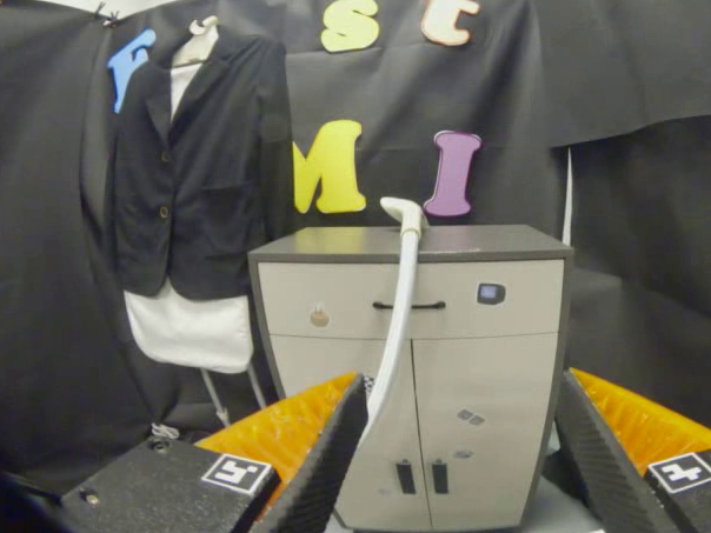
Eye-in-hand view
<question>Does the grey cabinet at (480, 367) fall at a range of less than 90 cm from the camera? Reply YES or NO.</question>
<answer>YES.</answer>
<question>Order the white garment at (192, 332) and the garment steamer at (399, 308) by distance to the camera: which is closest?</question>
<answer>The garment steamer is nearer.</answer>
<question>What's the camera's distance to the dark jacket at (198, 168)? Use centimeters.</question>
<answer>70.5 cm, roughly.</answer>
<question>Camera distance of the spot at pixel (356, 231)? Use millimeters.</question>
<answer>It's about 862 mm away.</answer>
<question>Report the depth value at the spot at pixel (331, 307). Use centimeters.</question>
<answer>62.3 cm.</answer>
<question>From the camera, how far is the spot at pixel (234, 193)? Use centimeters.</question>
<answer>That's 70.7 cm.</answer>
